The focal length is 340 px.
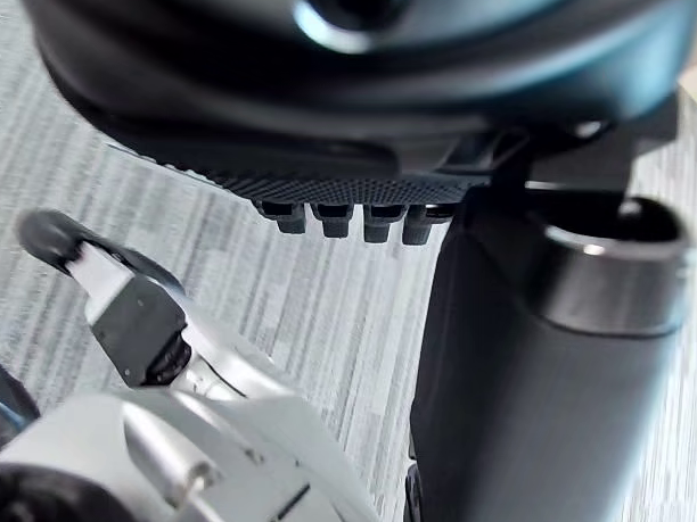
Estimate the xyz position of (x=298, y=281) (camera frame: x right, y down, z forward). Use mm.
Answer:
(-94, 39, 641)

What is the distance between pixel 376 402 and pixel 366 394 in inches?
1.19

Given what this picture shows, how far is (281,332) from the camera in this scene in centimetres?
61.8

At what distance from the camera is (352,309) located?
0.681 metres

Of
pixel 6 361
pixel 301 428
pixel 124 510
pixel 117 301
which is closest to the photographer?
pixel 124 510

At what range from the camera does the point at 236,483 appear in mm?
74

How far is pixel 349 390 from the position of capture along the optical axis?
2.176 feet

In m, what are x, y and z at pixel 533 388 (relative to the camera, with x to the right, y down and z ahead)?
(0.024, 0.017, 0.042)

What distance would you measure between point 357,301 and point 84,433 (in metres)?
0.623

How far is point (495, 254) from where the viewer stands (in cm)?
4.5

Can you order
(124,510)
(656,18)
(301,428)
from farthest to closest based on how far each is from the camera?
(301,428), (124,510), (656,18)

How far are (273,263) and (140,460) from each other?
22.24 inches

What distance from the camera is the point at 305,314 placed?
0.640 m

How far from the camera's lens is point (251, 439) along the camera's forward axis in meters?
0.090

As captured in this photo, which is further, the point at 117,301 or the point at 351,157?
the point at 117,301

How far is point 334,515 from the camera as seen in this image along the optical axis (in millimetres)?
85

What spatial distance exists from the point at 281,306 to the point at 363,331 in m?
0.178

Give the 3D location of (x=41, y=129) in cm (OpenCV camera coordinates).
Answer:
(-45.4, -19.5, 51.9)

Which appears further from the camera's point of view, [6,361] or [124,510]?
[6,361]

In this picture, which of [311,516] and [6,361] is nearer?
[311,516]

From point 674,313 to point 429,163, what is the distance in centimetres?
3.5

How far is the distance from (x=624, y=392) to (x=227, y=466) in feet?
0.262

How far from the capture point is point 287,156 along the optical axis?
5.0cm
